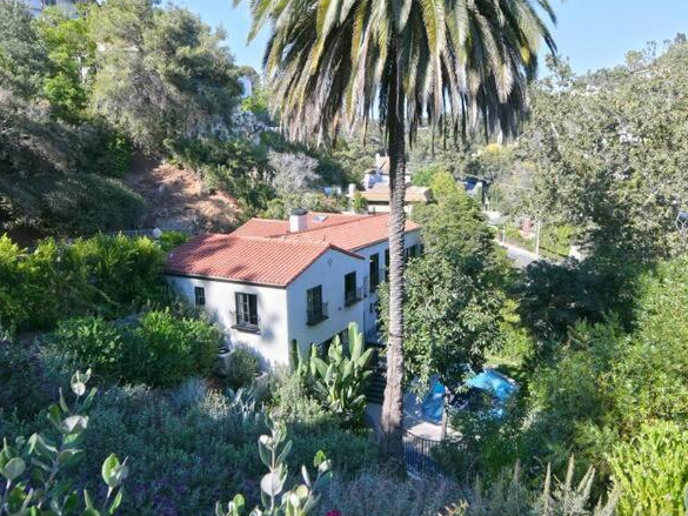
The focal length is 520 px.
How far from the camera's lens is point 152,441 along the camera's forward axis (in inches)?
308

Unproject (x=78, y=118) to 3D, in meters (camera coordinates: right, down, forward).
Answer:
(-15.48, -8.32, 33.15)

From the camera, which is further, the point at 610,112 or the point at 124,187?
the point at 124,187

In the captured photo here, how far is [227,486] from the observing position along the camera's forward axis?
6.67 m

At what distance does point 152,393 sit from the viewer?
11.5m

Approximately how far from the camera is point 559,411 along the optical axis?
864 centimetres

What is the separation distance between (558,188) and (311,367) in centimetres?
1025

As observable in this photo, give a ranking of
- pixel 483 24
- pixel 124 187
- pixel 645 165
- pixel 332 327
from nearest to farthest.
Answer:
pixel 483 24 < pixel 645 165 < pixel 332 327 < pixel 124 187

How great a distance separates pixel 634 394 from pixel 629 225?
1053 centimetres

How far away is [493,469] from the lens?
8544 millimetres

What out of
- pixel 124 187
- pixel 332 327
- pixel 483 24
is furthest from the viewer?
pixel 124 187

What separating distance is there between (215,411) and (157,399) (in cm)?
137

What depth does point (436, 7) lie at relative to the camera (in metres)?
7.68

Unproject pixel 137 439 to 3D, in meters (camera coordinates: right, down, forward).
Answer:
(-2.66, 2.37, 7.29)

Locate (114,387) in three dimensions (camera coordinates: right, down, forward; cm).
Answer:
(-419, 240, 1039)

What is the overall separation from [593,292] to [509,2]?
985 cm

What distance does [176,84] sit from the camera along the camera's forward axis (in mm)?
33899

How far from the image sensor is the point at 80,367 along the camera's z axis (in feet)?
37.6

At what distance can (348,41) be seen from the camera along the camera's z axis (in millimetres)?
9380

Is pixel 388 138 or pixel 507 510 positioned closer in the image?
pixel 507 510

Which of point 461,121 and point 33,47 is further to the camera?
point 33,47

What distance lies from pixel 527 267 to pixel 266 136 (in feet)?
103

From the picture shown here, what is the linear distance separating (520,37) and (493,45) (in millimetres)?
1066
